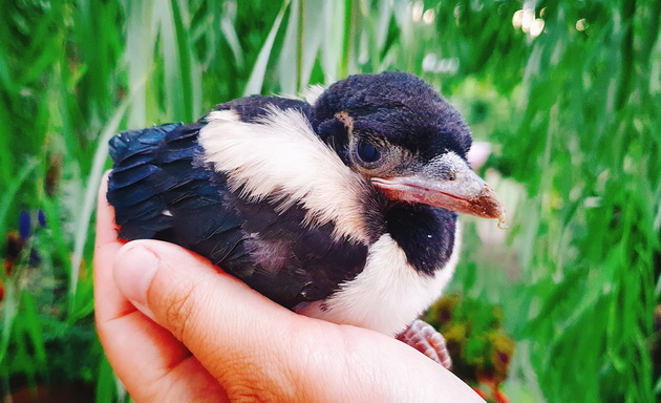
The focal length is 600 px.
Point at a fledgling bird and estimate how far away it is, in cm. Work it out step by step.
Position in the image: (313, 195)
Edges: (111, 176), (502, 214)
Apparent size = sqrt((502 - 111)^2 + (214 - 176)^2) = 393 px
True size: about 12.5 cm
Depth = focal length * true size / apparent size = 600 * 12.5 / 393 = 19.1 cm
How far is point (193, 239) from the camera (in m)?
0.195
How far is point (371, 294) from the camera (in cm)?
18.6
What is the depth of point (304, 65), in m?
0.217
